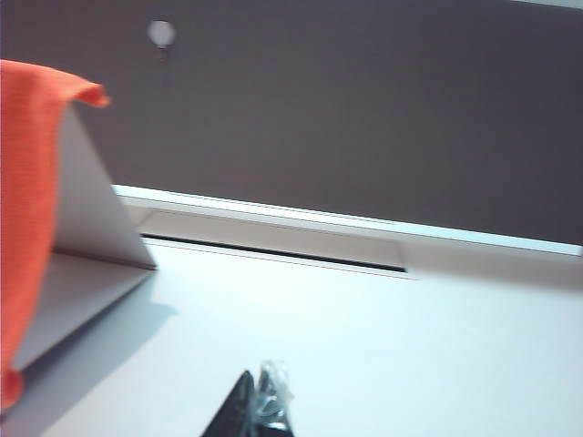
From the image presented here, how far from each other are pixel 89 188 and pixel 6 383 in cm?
16.0

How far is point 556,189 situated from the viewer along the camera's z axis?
24.12 inches

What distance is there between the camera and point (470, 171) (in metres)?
0.610

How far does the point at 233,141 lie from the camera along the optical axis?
0.617m

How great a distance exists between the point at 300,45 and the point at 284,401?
44.3 cm

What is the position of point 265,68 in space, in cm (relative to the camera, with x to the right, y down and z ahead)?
(-4.3, -20.5, 57.4)

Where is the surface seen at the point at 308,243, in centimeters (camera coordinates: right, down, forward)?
(1.7, 3.7, 58.3)

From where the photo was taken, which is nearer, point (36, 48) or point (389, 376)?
point (389, 376)

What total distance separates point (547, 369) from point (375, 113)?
371 millimetres

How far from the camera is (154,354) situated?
351 millimetres

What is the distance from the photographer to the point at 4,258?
0.262 meters

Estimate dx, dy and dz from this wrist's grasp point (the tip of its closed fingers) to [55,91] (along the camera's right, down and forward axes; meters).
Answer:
(-0.137, -0.113, 0.156)

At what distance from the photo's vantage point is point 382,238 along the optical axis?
0.633 meters

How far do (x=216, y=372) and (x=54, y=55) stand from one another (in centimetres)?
51.6

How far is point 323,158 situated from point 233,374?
36.3 cm

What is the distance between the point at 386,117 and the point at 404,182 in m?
0.101

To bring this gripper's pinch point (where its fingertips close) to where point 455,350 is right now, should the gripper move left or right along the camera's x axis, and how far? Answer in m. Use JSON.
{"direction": "right", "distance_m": 0.162}

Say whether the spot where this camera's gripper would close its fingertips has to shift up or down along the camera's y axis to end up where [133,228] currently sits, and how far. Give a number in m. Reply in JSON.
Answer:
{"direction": "up", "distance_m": 0.027}

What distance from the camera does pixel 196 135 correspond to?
0.617 metres

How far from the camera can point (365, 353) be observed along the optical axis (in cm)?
38.3

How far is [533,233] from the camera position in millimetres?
642

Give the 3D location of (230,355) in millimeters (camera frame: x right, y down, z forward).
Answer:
(-58, 120, 360)

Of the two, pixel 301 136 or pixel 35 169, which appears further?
pixel 301 136

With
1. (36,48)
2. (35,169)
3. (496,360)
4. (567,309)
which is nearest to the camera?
(35,169)

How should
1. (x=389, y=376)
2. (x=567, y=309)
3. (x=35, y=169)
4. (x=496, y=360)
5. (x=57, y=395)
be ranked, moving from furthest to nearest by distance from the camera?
(x=567, y=309), (x=496, y=360), (x=389, y=376), (x=57, y=395), (x=35, y=169)

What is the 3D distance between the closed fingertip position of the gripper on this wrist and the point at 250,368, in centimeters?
27.0

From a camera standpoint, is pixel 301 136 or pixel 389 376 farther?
pixel 301 136
